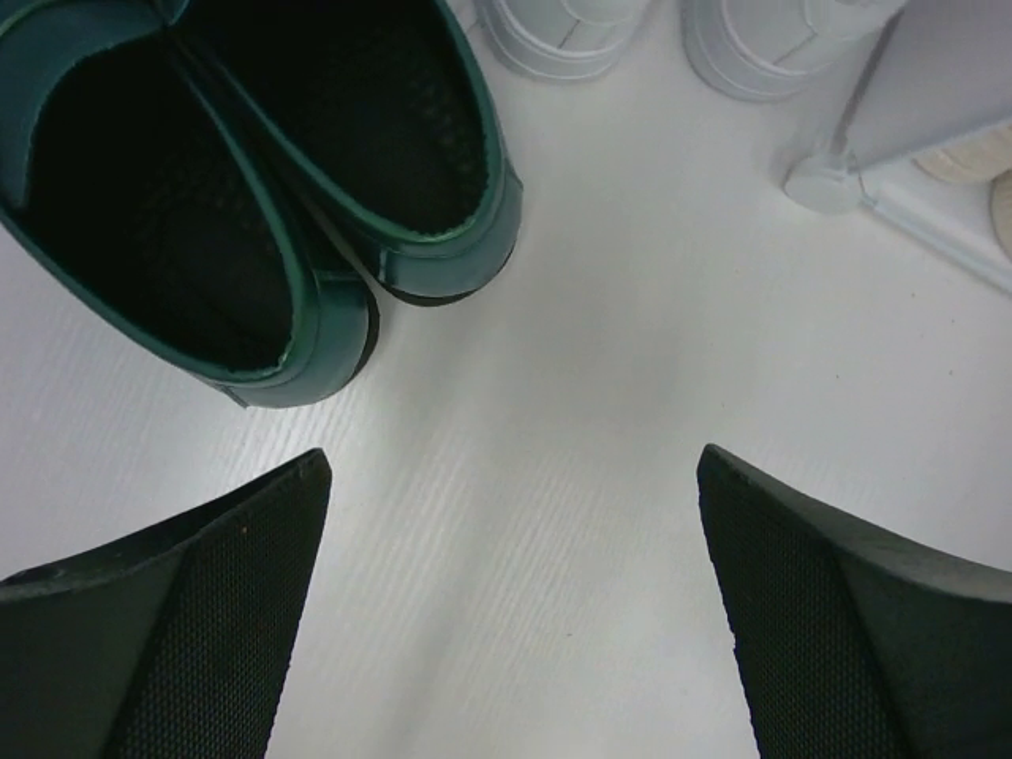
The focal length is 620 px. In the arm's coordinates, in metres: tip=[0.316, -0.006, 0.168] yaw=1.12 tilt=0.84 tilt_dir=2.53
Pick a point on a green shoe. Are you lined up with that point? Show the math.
Green shoe: at (135, 190)
Spot straight below the gripper: (453, 402)
Offset right in the picture ≈ -0.131 m
Offset up in the picture ≈ 0.092 m
Picture right, in the arm's axes = (cos(yaw), sin(yaw)) = (cos(1.12), sin(1.12)) = (0.436, 0.900)
Picture up, in the arm's axes = (-sin(yaw), cos(yaw)) = (-0.900, 0.436)
Move = offset right × picture right + offset up × picture up = -0.131 × (0.436, 0.900) + 0.092 × (-0.900, 0.436) = (-0.140, -0.078) m
Goal = tip + move = (0.316, -0.006) + (-0.140, -0.078) = (0.176, -0.084) m
Distance to move = √((-0.140)² + (-0.078)²) = 0.160 m
Lined up (within 0.02 m)? 0.160 ≥ 0.02, so no
